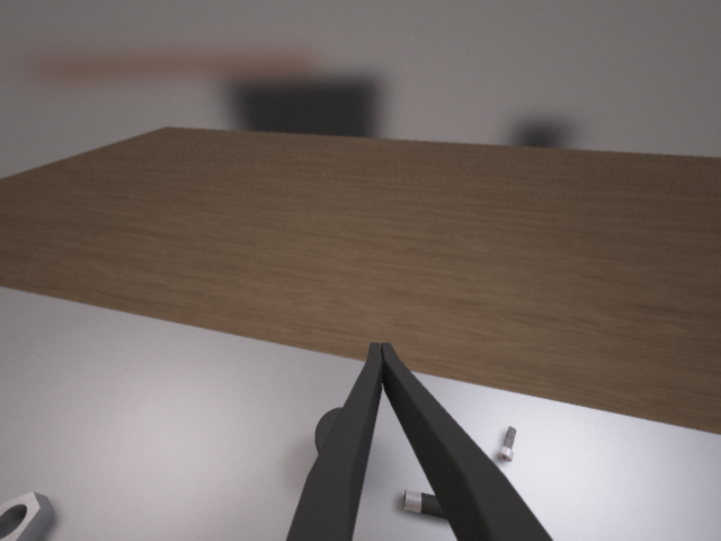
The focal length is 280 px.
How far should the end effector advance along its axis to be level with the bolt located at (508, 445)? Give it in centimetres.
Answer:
6
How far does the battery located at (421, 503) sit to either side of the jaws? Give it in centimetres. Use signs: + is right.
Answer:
+3
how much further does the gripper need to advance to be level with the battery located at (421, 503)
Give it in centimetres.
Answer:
3
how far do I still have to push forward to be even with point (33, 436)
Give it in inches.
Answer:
3
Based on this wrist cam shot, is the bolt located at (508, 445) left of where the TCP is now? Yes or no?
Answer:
no
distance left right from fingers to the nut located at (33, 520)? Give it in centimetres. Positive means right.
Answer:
-21
